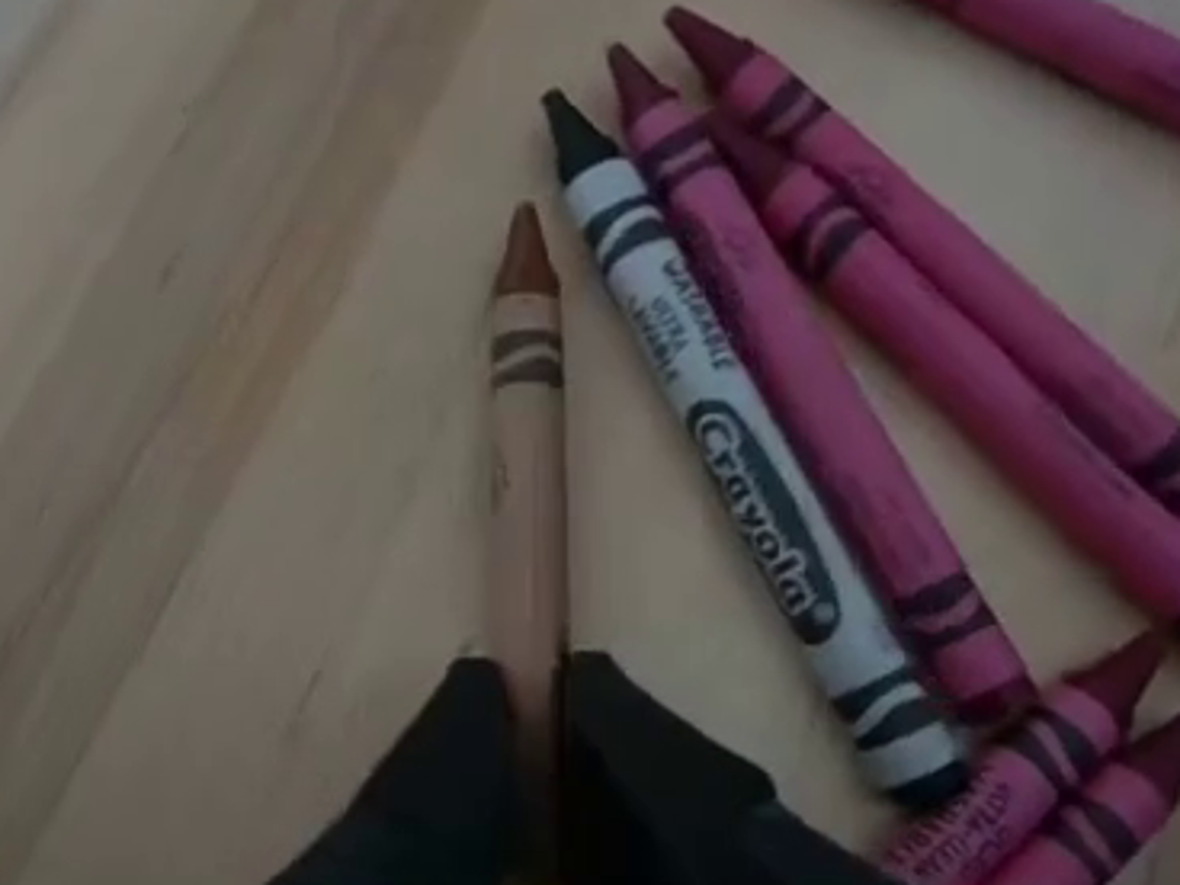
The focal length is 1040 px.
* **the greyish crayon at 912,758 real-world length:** 9 cm
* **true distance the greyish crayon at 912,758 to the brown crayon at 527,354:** 6 cm
